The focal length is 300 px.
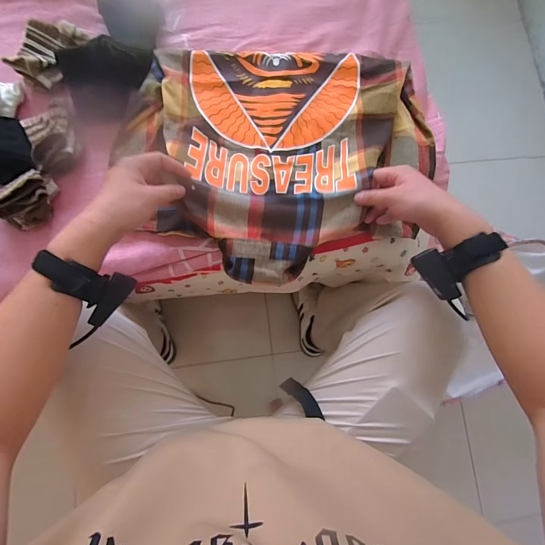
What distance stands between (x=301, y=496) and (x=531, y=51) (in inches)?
69.75

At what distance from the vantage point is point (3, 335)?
28.4 cm

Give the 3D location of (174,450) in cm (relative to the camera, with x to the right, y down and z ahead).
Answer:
(-11.0, 19.9, 33.8)

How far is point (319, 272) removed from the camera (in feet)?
1.903

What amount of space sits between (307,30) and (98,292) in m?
0.588

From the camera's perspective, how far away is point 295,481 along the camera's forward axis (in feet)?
1.036

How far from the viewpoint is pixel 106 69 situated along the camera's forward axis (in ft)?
1.592

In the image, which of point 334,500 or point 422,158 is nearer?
point 334,500

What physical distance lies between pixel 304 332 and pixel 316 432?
0.533 metres

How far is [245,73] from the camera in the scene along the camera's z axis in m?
0.523

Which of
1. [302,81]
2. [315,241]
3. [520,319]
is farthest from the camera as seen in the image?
[302,81]

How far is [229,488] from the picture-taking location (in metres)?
0.308

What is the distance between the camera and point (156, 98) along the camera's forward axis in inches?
20.55

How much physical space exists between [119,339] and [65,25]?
21.38 inches

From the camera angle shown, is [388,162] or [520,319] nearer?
[520,319]

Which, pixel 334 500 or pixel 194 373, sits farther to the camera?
pixel 194 373

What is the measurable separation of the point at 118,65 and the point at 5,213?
29.3cm

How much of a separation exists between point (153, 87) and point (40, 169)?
0.229 meters

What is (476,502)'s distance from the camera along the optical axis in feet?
3.195

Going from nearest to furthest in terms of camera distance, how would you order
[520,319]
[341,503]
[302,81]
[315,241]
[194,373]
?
[341,503] → [520,319] → [315,241] → [302,81] → [194,373]

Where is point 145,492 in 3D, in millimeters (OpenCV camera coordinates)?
(-115, 200, 273)

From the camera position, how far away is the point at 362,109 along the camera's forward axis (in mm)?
512

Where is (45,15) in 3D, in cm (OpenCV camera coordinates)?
(-40.6, -45.9, 53.9)
